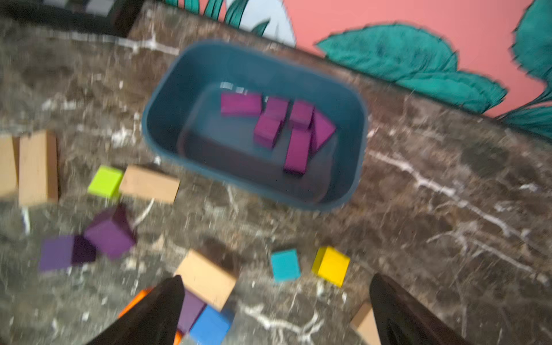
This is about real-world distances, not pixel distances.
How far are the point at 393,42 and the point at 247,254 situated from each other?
380mm

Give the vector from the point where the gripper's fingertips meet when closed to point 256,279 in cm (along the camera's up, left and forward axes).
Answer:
(-6.3, 2.1, 13.5)

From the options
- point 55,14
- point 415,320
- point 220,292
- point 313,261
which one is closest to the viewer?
point 415,320

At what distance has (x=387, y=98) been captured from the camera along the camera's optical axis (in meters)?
0.33

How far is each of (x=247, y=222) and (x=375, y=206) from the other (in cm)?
17.9

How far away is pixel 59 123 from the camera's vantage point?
0.27m

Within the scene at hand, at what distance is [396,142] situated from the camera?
30.3 cm

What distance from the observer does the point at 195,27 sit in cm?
34.2

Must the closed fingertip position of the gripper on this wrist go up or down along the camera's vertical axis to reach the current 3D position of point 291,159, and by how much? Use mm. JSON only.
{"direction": "up", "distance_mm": 74}

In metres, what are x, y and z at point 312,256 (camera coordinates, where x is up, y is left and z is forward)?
(-0.092, -0.050, 0.244)

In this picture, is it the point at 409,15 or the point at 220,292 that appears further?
the point at 409,15

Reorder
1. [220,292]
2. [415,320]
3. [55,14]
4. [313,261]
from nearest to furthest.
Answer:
[415,320]
[220,292]
[313,261]
[55,14]

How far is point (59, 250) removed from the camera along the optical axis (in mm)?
197

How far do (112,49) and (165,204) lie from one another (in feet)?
0.87

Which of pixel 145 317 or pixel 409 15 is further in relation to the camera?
pixel 409 15

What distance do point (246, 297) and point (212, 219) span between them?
95mm

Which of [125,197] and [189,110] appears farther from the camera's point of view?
[189,110]

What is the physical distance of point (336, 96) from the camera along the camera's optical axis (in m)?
0.26

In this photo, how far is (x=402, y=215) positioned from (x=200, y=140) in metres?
0.30

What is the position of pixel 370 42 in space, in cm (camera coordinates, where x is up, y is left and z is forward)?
(21.3, -16.4, 32.6)

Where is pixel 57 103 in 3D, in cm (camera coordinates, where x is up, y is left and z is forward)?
(9.9, 31.1, 27.8)

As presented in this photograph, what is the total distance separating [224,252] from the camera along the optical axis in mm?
237

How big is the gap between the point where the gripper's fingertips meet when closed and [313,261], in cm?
16.2

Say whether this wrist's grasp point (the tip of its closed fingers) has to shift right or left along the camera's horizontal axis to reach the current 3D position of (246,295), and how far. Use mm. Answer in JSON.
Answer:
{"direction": "left", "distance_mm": 32}

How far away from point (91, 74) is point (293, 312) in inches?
16.89

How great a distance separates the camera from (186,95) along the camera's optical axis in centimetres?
26.7

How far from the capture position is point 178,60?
0.24 m
